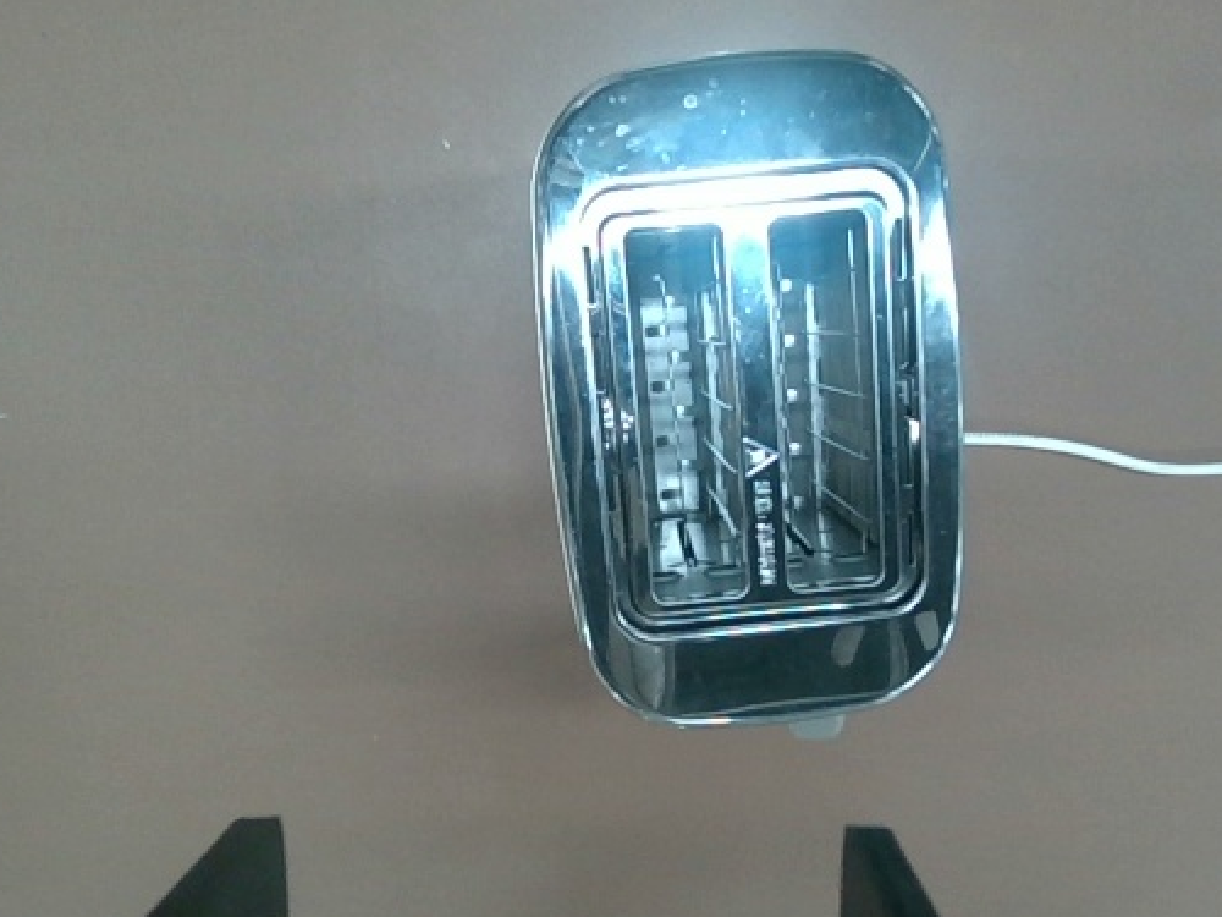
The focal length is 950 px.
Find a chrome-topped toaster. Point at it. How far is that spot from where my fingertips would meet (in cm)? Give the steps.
Where the fingertips would meet: pixel (572, 847), depth ≈ 16.4 cm
Chrome-topped toaster: pixel (751, 380), depth ≈ 34.8 cm
Forward = object depth − fingertip depth = 34.8 − 16.4 = 18.4 cm
Right of the fingertips ≈ 5.4 cm
Down from the fingertips ≈ -10.5 cm
Distance = √(forward² + right² + down²) = √(18.4² + 5.4² + (-10.5)²) = 21.9 cm
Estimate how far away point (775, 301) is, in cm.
34.6
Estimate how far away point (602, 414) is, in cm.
35.0
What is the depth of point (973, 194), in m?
0.513
